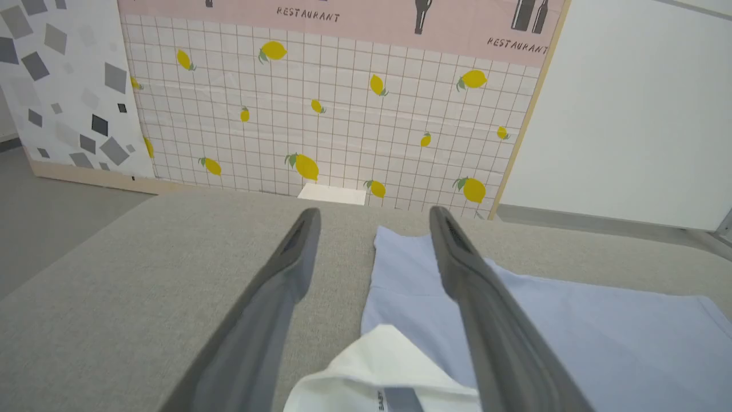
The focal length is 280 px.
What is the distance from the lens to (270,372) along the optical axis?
0.064m

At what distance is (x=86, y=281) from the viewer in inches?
10.92

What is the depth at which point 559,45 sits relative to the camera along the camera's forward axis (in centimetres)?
90.2

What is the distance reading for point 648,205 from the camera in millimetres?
1164

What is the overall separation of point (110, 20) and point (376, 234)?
3.405ft

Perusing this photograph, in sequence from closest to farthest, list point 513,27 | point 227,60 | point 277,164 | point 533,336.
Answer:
point 533,336 < point 513,27 < point 227,60 < point 277,164

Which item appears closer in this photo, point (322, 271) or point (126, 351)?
point (126, 351)

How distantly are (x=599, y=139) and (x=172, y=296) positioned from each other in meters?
1.379

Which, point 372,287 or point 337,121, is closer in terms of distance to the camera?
point 372,287

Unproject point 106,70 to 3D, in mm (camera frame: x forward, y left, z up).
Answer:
(848, 827, 397)

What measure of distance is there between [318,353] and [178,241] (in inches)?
9.29

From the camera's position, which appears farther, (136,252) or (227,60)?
(227,60)

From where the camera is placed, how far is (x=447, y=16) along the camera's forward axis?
29.41 inches

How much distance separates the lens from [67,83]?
0.876 metres

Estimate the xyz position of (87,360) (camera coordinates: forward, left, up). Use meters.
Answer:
(0.207, 0.222, -0.132)

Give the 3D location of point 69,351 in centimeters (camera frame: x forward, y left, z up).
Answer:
(21.1, 24.2, -12.9)

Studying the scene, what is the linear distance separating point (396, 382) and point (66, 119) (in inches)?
54.27

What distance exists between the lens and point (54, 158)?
1.019 m

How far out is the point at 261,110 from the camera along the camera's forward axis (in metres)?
0.893

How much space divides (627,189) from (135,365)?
1.595 meters

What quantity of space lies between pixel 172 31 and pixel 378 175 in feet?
2.497

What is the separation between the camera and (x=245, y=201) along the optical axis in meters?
0.447

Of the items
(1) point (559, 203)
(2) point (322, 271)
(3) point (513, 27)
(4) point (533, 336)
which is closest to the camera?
(4) point (533, 336)
